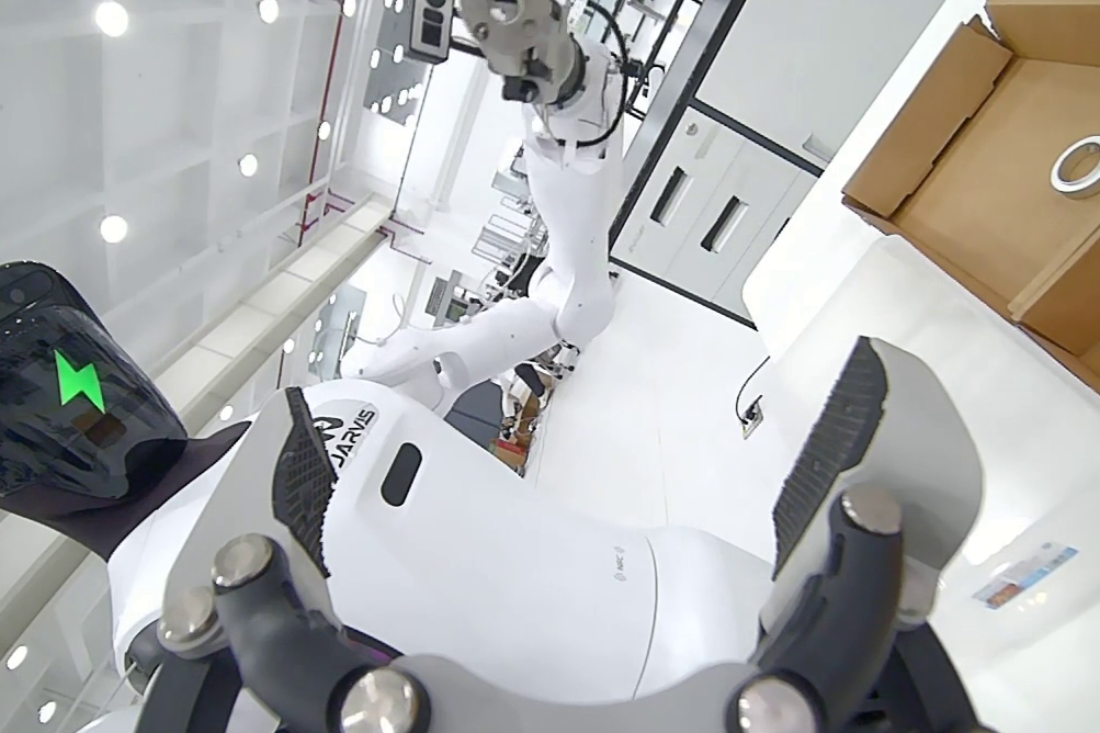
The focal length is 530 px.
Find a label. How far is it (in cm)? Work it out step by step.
Location: (1022, 574)
Endpoints: (982, 601), (1064, 546)
Apparent size = √((1064 − 982)² + (601 − 546)²) = 99 px
Physical size ≈ 6.6 cm
Depth = focal length × physical size / apparent size = 530 × 6.6 / 99 = 35.3 cm
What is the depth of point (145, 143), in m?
4.479
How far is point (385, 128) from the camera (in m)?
6.551
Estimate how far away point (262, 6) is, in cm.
503.1
